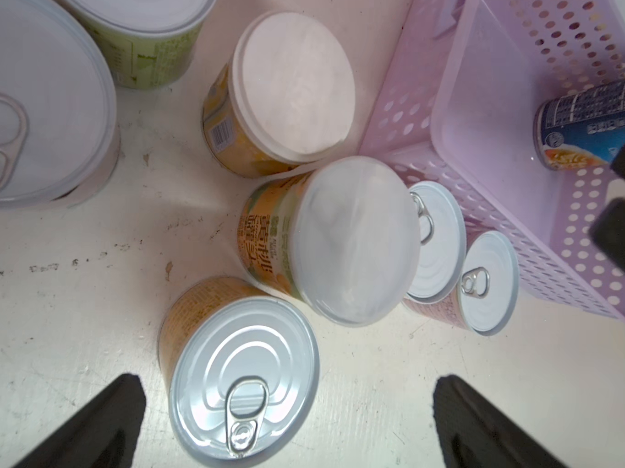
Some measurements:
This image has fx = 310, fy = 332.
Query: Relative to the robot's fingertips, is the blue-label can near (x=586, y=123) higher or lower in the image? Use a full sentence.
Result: The blue-label can near (x=586, y=123) is higher in the image.
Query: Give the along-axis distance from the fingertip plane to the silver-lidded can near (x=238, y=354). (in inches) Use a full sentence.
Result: Moving straight along its axis, the tool tip reaches the level of the silver-lidded can near (x=238, y=354) after 1.5in.
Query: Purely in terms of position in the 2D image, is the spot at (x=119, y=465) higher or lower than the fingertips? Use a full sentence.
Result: In the 2D image, the spot at (x=119, y=465) appears lower than the fingertips.
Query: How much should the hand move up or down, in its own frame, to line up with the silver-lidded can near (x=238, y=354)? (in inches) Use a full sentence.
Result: The gripper's vertical error to the silver-lidded can near (x=238, y=354), expressed in its own frame, is 1.1in down.
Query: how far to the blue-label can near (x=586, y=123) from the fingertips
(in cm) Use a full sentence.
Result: Distance from the claw tips to the blue-label can near (x=586, y=123) is estimated at 43.3cm.
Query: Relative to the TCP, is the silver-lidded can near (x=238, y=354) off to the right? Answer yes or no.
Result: no
